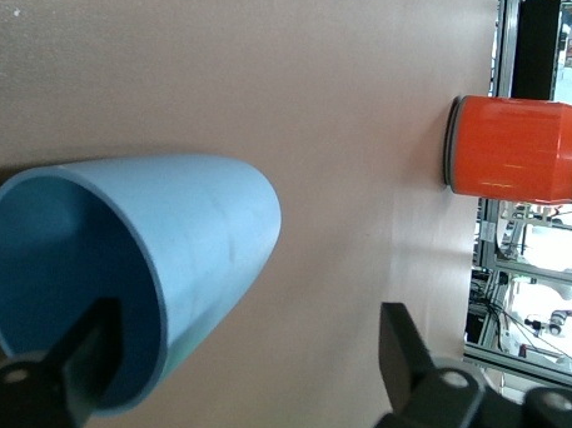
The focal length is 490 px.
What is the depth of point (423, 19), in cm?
61.3
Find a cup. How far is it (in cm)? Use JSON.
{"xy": [170, 237], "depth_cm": 13.7}
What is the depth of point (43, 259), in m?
0.18
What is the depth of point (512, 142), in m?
0.75
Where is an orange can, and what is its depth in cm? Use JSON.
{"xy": [512, 149], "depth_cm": 75.0}
